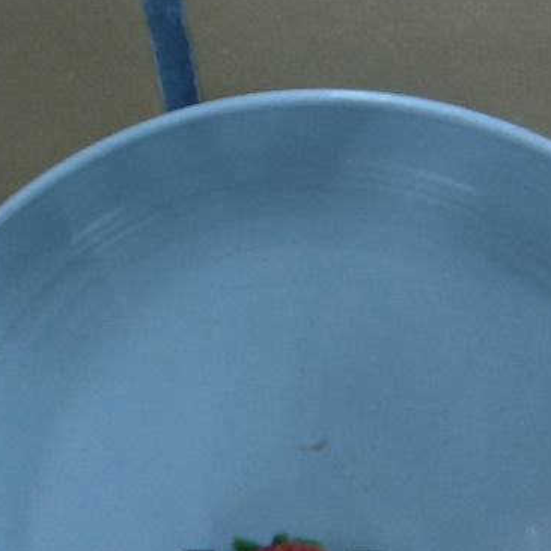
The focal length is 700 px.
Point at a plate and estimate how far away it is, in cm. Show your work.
Location: (362, 321)
Endpoints: (264, 94), (264, 536)
Size in pixels = 536 - 94 = 442 px
Actual size ≈ 9.9 cm
Distance from the camera = focal length × actual size / size in pixels = 700 × 9.9 / 442 = 15.7 cm
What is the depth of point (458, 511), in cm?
15.3
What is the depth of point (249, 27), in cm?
17.2
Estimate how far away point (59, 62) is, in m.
0.176
